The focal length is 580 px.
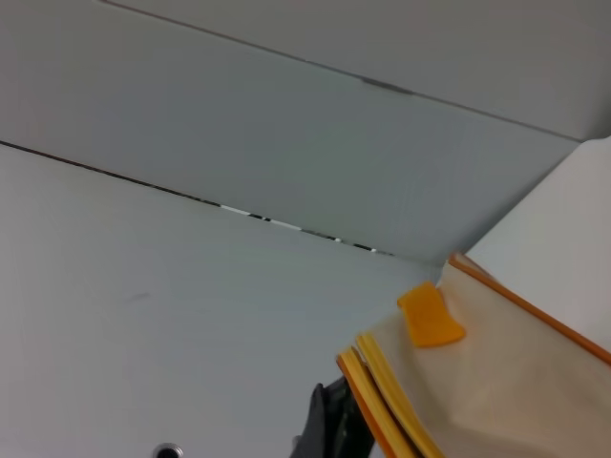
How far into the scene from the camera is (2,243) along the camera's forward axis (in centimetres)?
87.1

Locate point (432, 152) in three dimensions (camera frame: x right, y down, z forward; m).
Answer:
(0.131, -0.085, 0.629)

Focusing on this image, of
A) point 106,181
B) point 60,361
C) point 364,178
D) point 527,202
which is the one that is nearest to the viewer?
point 527,202

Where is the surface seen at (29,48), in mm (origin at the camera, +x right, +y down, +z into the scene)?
(-315, -203, 649)

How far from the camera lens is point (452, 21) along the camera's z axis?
457mm

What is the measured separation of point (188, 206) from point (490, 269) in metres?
0.481

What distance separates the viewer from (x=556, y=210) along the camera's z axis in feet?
1.826

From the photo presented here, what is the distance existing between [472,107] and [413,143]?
92 millimetres

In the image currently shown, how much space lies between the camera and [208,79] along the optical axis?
2.012 ft

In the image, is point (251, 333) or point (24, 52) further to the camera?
point (251, 333)

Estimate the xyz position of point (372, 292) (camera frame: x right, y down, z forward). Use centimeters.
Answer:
(9.5, 9.8, 90.7)

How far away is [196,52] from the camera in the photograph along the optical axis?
1.887 ft

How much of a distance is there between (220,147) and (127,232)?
0.823ft

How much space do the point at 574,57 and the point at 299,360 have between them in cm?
56.9

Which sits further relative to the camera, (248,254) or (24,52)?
(248,254)

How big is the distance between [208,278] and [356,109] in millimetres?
409

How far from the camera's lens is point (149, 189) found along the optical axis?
0.923m

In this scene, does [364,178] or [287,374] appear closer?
[364,178]

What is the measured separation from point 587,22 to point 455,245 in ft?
1.441

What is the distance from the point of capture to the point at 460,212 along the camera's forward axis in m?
0.737

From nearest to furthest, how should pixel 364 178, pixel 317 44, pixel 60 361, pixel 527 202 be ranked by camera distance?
pixel 317 44 < pixel 527 202 < pixel 364 178 < pixel 60 361

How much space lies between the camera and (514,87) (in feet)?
1.661

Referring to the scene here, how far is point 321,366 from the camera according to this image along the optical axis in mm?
865
